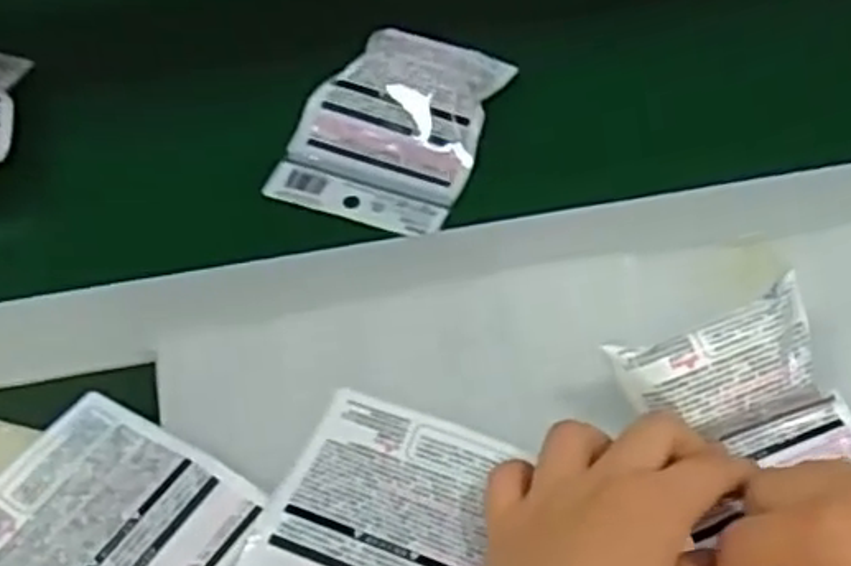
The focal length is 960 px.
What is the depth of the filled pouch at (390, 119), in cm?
51.9
